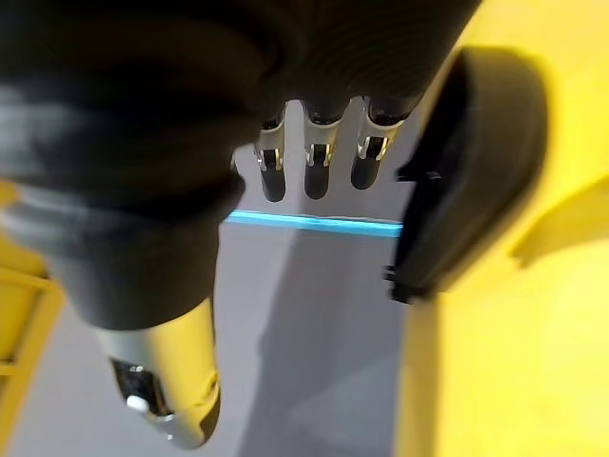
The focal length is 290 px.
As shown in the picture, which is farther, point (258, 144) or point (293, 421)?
point (293, 421)

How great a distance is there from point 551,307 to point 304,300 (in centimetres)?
59.3

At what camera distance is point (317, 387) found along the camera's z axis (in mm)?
659

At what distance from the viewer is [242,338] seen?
0.732 metres

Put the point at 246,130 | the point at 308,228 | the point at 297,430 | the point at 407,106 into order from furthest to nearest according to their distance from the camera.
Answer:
the point at 308,228
the point at 297,430
the point at 407,106
the point at 246,130

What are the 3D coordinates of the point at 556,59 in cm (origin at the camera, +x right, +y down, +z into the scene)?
(17.8, -12.3, 19.3)

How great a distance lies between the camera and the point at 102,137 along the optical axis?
4.4cm

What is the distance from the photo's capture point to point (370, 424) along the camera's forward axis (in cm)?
61.6

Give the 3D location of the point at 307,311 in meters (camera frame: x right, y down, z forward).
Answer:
(0.029, 0.180, 0.724)

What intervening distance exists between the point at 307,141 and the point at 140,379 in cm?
11.4

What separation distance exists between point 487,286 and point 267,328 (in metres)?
0.571

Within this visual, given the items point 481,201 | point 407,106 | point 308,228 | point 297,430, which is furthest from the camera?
point 308,228

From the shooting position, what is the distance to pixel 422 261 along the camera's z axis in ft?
0.973

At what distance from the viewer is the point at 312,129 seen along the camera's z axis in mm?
126

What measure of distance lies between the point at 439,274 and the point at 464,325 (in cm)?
5.5

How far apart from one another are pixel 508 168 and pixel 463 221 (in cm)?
5.2

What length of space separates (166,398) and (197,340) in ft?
0.070

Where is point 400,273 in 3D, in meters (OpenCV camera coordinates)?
(0.117, 0.038, 0.326)

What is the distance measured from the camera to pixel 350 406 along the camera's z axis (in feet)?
2.082

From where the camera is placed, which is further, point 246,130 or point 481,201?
point 481,201

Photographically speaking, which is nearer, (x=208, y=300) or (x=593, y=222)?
(x=208, y=300)

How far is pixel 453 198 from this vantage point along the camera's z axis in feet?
0.788

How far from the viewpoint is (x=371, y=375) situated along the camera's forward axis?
64.9 centimetres
